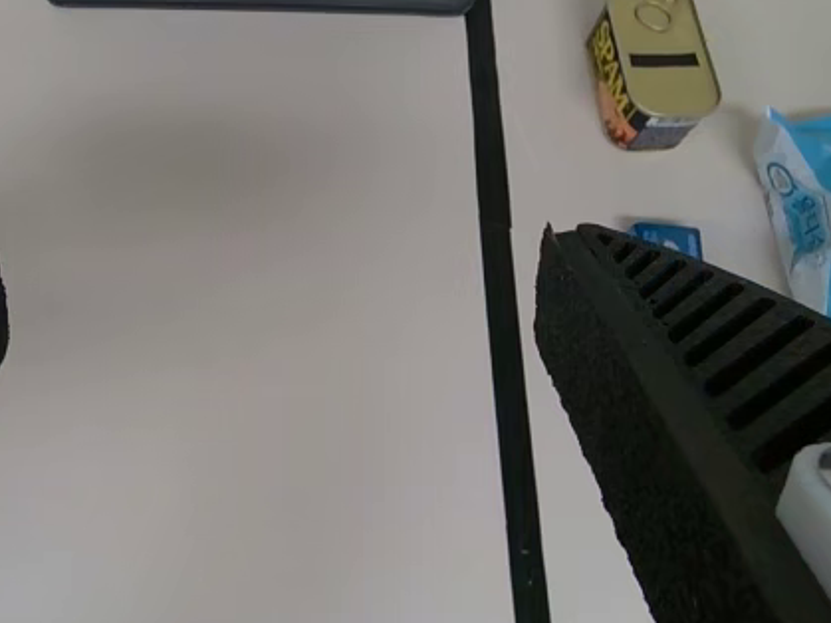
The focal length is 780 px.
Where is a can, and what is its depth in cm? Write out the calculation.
Pixel: (649, 52)
Opposite edges: (596, 73), (707, 53)
Span in the image = sqrt((707 - 596)^2 + (73 - 53)^2) = 113 px
Physical span ≈ 6.6 cm
Depth = focal length * physical span / span in the image = 780 * 6.6 / 113 = 45.6 cm
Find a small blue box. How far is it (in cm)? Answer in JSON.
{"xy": [689, 235], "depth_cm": 45.2}
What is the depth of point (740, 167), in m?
0.491
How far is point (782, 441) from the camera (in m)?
0.072
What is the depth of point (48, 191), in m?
0.473
